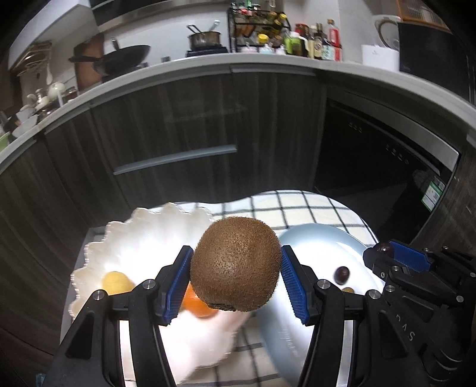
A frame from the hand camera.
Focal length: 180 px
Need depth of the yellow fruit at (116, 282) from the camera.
The camera is 20.6 cm from the yellow fruit at (116, 282).

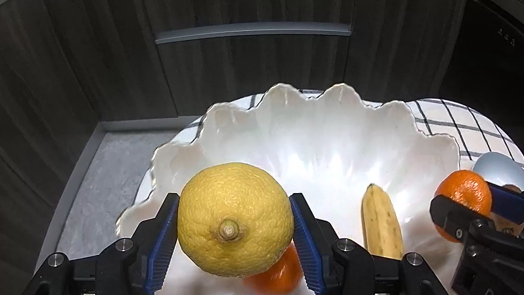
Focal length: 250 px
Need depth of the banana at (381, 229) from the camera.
The camera is 15.5 cm from the banana at (381, 229).

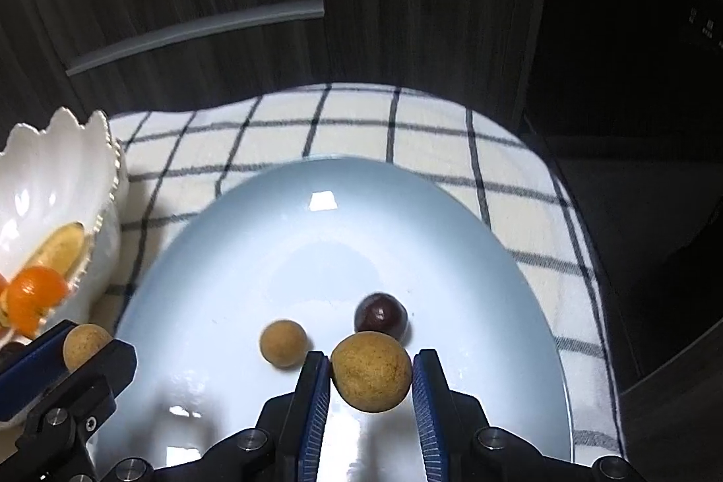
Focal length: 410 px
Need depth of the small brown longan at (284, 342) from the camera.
The camera is 18.9 cm from the small brown longan at (284, 342).

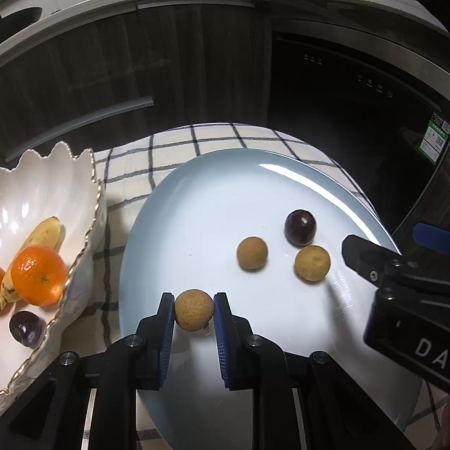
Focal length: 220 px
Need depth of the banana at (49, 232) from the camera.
The camera is 17.7 cm from the banana at (49, 232).

